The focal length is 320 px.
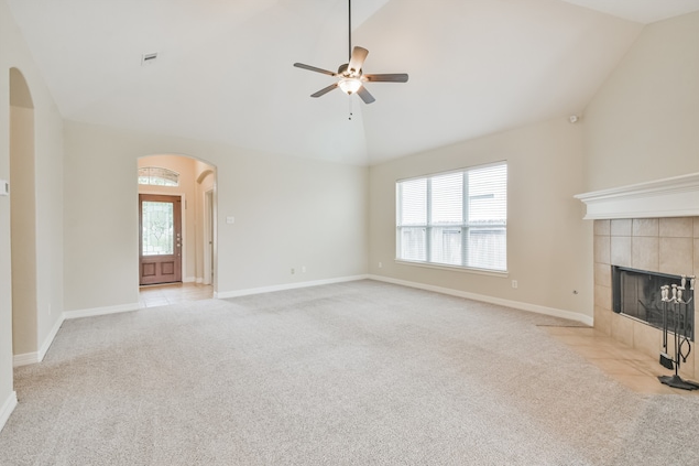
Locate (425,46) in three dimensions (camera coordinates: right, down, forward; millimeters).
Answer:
(979, -2397, 4154)

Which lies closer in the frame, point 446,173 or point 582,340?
point 582,340

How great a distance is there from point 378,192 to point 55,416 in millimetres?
6335

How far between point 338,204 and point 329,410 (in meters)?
5.40

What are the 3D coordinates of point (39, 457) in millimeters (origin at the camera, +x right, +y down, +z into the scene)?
(-1657, 1199, 1726)

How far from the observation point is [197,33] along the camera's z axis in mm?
3626

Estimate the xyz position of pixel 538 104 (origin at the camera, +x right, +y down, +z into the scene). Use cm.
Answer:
(253, -172, 431)

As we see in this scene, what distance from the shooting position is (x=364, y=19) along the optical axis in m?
4.11

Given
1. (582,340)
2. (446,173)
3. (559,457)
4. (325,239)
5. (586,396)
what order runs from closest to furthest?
(559,457) → (586,396) → (582,340) → (446,173) → (325,239)

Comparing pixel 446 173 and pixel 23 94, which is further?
pixel 446 173

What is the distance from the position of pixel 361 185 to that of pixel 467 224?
2.86 metres

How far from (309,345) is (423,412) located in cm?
155

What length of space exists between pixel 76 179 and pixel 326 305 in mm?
3945

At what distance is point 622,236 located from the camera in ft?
11.4

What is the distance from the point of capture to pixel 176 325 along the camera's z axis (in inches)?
162

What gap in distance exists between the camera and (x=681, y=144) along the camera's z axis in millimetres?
2973

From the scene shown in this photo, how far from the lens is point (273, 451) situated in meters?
1.78

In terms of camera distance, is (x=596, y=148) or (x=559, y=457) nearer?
(x=559, y=457)

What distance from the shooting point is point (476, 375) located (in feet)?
8.80

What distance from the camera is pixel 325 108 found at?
5594 mm

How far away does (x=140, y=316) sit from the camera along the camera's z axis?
453cm

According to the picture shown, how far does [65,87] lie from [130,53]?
0.99 metres

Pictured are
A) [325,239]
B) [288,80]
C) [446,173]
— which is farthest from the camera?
[325,239]
